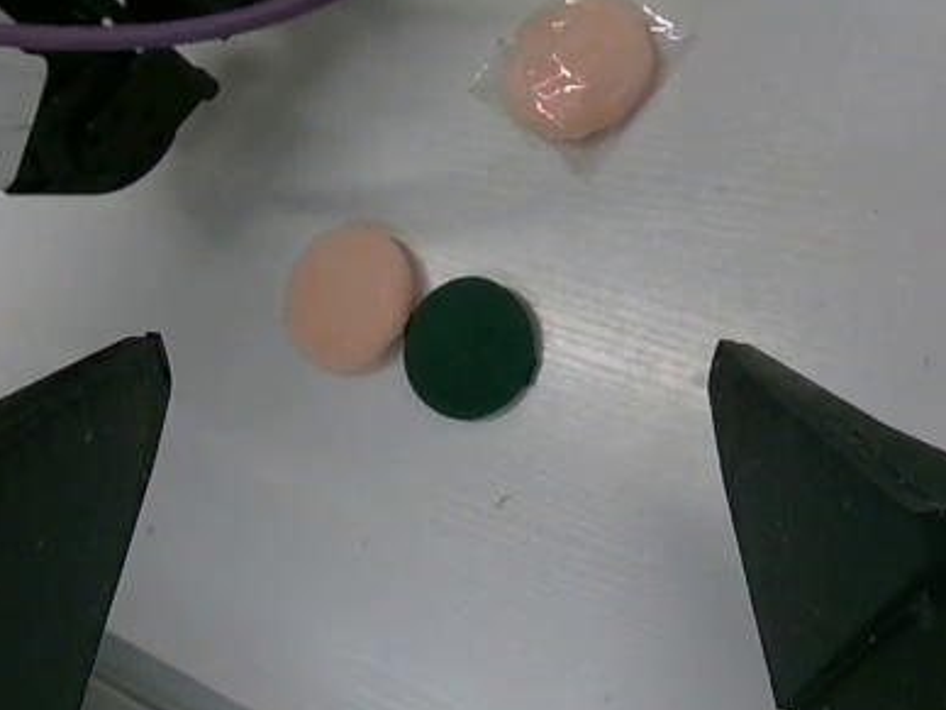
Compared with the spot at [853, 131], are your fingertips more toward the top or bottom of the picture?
Bottom

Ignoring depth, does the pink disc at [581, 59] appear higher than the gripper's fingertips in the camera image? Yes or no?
Yes

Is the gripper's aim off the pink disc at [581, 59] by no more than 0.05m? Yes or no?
No

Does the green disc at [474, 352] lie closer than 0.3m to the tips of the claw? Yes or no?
Yes

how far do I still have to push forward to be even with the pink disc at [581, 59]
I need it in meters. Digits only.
0.202

